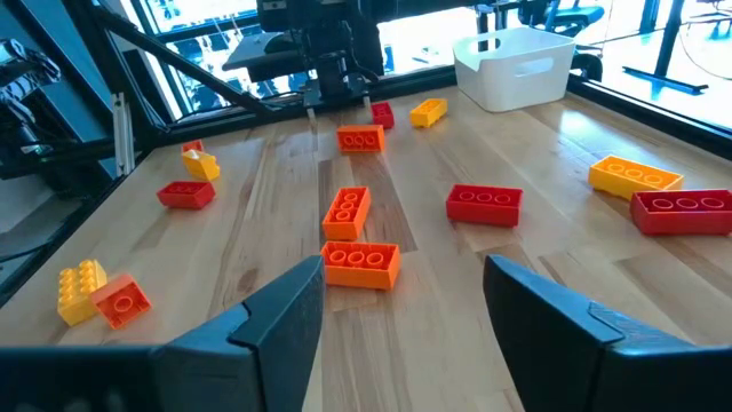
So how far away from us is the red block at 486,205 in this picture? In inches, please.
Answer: It's 13.0 inches away.
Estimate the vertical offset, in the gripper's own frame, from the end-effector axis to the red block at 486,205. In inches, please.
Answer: The gripper's vertical error to the red block at 486,205, expressed in its own frame, is 2.3 inches down.
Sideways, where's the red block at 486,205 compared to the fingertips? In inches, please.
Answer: Roughly 3.5 inches to the right for the red block at 486,205.
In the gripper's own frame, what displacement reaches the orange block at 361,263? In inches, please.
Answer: Measured from the fingertips in the tool frame, the orange block at 361,263 lies 0.8 inches to the left, 3.6 inches down and 6.5 inches forward.
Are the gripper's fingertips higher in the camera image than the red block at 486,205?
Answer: Nope.
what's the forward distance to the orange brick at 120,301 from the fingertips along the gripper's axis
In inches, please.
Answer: 6.4 inches in the pointing direction.
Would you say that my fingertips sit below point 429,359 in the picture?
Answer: Nope.
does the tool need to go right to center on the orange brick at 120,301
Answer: Nope
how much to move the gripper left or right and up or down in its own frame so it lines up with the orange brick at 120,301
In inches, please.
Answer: Aligning the claw with the orange brick at 120,301 in the gripper's own frame takes 8.7 inches to the left and 4.9 inches down.
